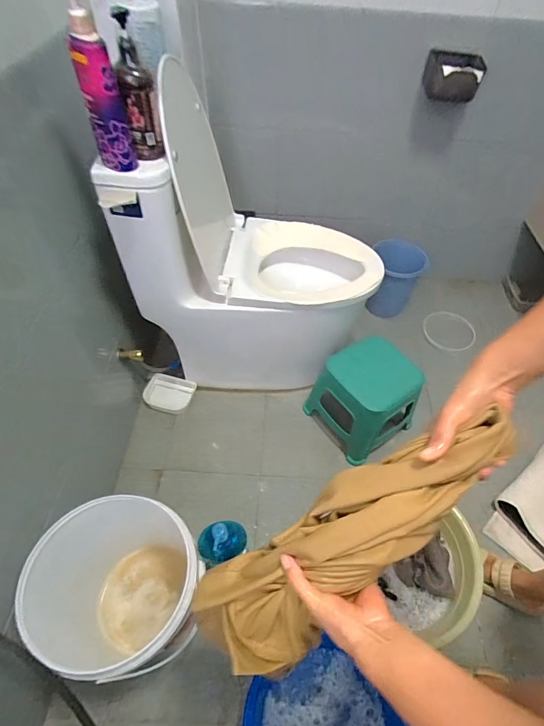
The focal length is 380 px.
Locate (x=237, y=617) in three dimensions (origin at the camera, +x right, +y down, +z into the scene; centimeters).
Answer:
(-3.8, 28.9, 40.3)

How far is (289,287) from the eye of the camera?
1265 mm

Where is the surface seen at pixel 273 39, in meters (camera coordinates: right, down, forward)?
(0.009, -0.817, 1.057)

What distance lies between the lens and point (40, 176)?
0.811 metres

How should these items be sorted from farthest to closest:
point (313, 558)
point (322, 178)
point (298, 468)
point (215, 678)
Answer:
point (322, 178)
point (298, 468)
point (215, 678)
point (313, 558)

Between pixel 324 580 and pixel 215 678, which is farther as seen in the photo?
pixel 215 678

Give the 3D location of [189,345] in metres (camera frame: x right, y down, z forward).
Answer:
(-0.237, -0.045, 1.129)

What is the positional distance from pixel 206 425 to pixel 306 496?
395mm

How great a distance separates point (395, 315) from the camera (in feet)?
4.942

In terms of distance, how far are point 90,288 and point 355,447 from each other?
2.816ft

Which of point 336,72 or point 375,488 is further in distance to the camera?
point 336,72

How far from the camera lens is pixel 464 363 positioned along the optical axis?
1.401 m

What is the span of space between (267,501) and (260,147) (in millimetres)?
1121

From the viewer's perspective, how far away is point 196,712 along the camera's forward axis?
0.771m

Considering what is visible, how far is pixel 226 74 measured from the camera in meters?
1.177

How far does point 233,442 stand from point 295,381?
0.291 metres

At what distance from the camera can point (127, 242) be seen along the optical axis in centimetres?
85.8

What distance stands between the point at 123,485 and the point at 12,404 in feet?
1.345

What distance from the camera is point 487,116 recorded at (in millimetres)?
1290

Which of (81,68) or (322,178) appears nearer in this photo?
(81,68)

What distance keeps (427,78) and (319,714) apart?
5.326 feet

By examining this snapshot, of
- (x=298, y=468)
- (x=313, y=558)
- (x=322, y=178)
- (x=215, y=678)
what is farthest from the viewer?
(x=322, y=178)

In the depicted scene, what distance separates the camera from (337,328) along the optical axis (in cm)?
112.6
